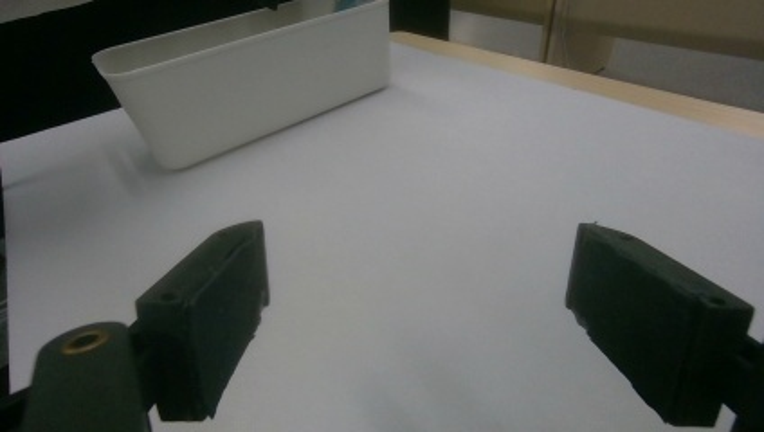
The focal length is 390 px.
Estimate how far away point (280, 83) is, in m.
0.371
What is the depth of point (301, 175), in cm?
33.5
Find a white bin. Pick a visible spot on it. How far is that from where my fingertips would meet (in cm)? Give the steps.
Where the fingertips would meet: at (412, 238), depth ~ 11.2 cm
White bin: at (218, 81), depth ~ 33.7 cm
Ahead = object depth - fingertip depth = 33.7 - 11.2 = 22.5 cm
Right of the fingertips ~ -14.9 cm
Down from the fingertips ~ -12.2 cm
Straight-line distance = sqrt(ahead**2 + right**2 + down**2) = sqrt(22.5**2 + (-14.9)**2 + (-12.2)**2) = 29.6 cm
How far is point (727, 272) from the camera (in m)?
0.219
